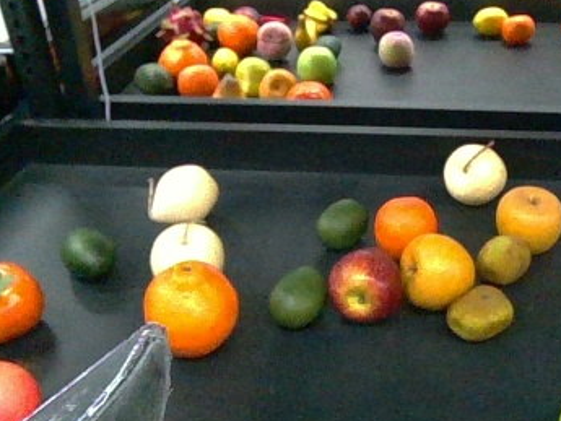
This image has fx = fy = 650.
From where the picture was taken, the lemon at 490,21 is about 164.0 cm away.
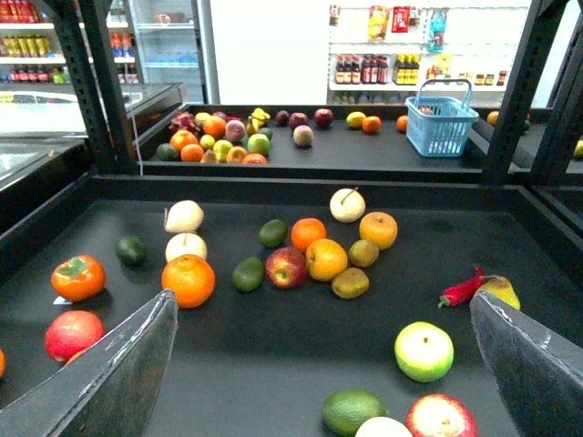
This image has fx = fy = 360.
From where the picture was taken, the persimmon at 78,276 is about 67.1 cm away.
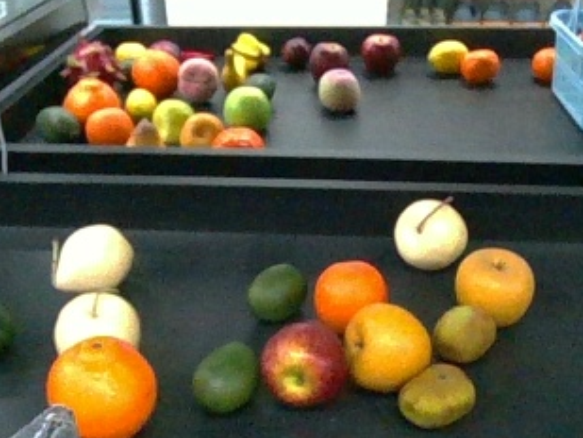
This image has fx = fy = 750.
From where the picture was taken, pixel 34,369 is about 77.8 cm away.
